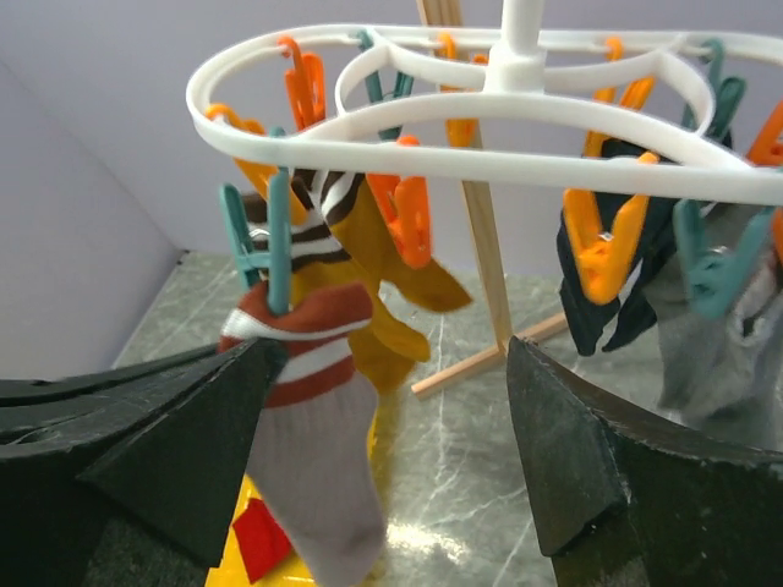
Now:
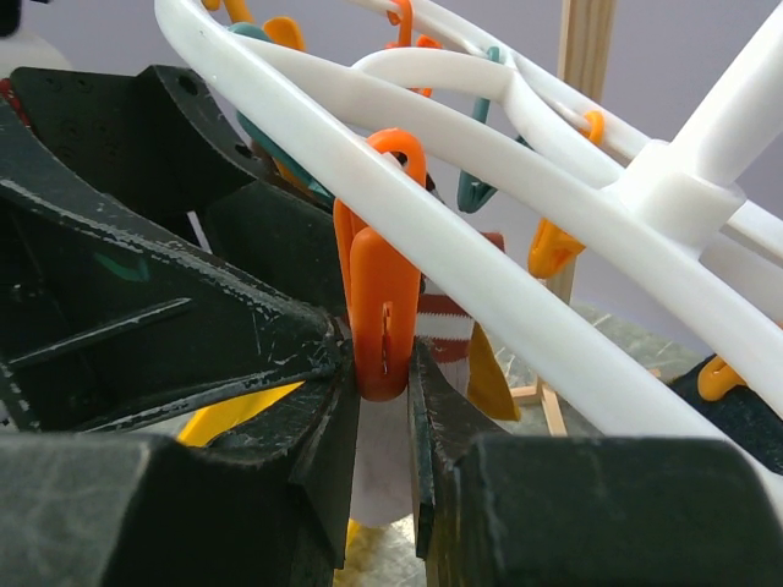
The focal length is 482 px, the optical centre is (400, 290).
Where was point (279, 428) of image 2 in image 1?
on the gripper
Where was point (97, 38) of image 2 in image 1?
out of view
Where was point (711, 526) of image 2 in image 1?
on the gripper
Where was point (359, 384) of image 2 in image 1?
on the gripper
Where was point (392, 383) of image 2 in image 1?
on the gripper
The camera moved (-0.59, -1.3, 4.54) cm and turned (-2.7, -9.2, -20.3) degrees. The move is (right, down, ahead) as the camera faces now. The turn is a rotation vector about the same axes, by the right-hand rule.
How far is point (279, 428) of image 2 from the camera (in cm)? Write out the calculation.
In image 1: it moves with the camera, so can't triangulate
Estimated depth ≈ 8.1 cm
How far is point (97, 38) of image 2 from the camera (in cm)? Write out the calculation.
In image 1: out of view, so can't triangulate
Estimated depth ≈ 64.6 cm
